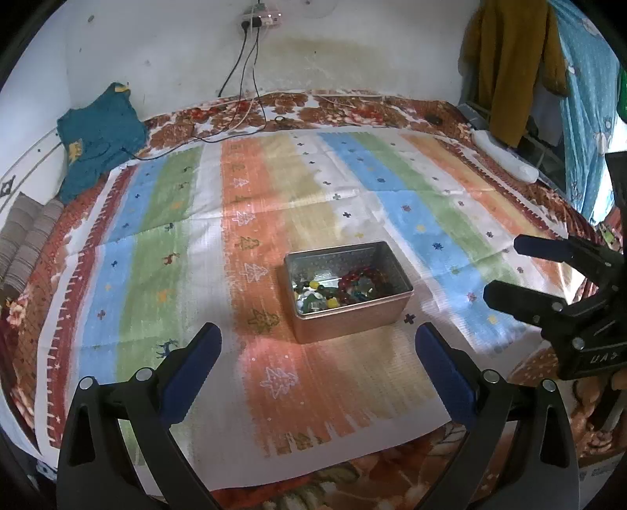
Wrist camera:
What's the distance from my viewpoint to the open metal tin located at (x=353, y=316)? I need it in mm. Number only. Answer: 261
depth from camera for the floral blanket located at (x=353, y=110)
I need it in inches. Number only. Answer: 35.1
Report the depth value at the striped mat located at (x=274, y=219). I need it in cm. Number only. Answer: 43.5
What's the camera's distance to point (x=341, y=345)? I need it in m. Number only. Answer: 0.283
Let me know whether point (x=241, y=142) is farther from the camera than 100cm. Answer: no
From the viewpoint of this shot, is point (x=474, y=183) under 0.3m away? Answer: no
